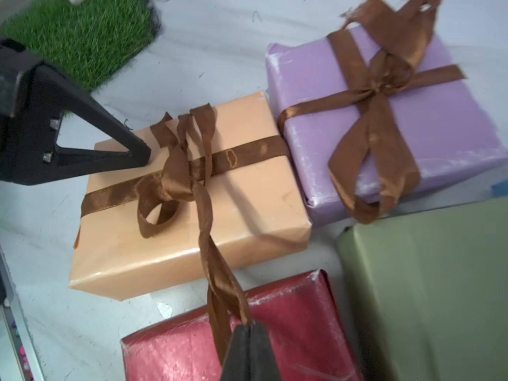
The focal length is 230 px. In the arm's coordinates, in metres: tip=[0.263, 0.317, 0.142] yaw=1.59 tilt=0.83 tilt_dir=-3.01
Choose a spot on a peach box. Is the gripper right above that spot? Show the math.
Peach box: at (253, 216)
Where the gripper would land: (258, 325)
Offset right in the image ~ -0.003 m
Offset up in the image ~ 0.063 m
Image right, in the arm's axes = (cos(yaw), sin(yaw)) = (cos(1.59), sin(1.59)) = (-0.019, 1.000)
Image up, in the arm's axes = (-sin(yaw), cos(yaw)) = (-1.000, -0.019)
Move = offset right * image right + offset up * image up = -0.003 * (-0.019, 1.000) + 0.063 * (-1.000, -0.019) = (-0.063, -0.004) m
New position = tip + move = (0.263, 0.317) + (-0.063, -0.004) = (0.200, 0.313) m
Length of the move = sqrt((-0.063)**2 + (-0.004)**2) = 0.063 m
Lined up (within 0.02 m)? 0.063 >= 0.02, so no
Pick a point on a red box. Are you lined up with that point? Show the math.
Red box: at (296, 354)
Where the gripper would land: (258, 325)
Offset right in the image ~ 0.022 m
Offset up in the image ~ -0.013 m
Image right, in the arm's axes = (cos(yaw), sin(yaw)) = (cos(1.59), sin(1.59)) = (-0.019, 1.000)
Image up, in the arm's axes = (-sin(yaw), cos(yaw)) = (-1.000, -0.019)
Move = offset right * image right + offset up * image up = 0.022 * (-0.019, 1.000) + (-0.013) * (-1.000, -0.019) = (0.013, 0.022) m
New position = tip + move = (0.263, 0.317) + (0.013, 0.022) = (0.276, 0.339) m
Length of the move = sqrt(0.013**2 + 0.022**2) = 0.026 m
Lined up (within 0.02 m)? 0.026 >= 0.02, so no
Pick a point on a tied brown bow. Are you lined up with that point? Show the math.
Tied brown bow: at (376, 86)
Where the gripper would land: (258, 325)
Offset right in the image ~ 0.088 m
Offset up in the image ~ 0.148 m
Image right, in the arm's axes = (cos(yaw), sin(yaw)) = (cos(1.59), sin(1.59)) = (-0.019, 1.000)
Image up, in the arm's axes = (-sin(yaw), cos(yaw)) = (-1.000, -0.019)
Move = offset right * image right + offset up * image up = 0.088 * (-0.019, 1.000) + 0.148 * (-1.000, -0.019) = (-0.150, 0.085) m
New position = tip + move = (0.263, 0.317) + (-0.150, 0.085) = (0.113, 0.402) m
Length of the move = sqrt((-0.150)**2 + 0.085**2) = 0.172 m
Lined up (within 0.02 m)? 0.172 >= 0.02, so no
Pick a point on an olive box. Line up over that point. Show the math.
Olive box: at (459, 289)
Where the gripper would land: (258, 325)
Offset right in the image ~ 0.122 m
Offset up in the image ~ 0.021 m
Image right, in the arm's axes = (cos(yaw), sin(yaw)) = (cos(1.59), sin(1.59)) = (-0.019, 1.000)
Image up, in the arm's axes = (-sin(yaw), cos(yaw)) = (-1.000, -0.019)
Move = offset right * image right + offset up * image up = 0.122 * (-0.019, 1.000) + 0.021 * (-1.000, -0.019) = (-0.023, 0.122) m
New position = tip + move = (0.263, 0.317) + (-0.023, 0.122) = (0.240, 0.439) m
Length of the move = sqrt((-0.023)**2 + 0.122**2) = 0.124 m
Lined up before the move (within 0.02 m)? 0.124 >= 0.02, so no
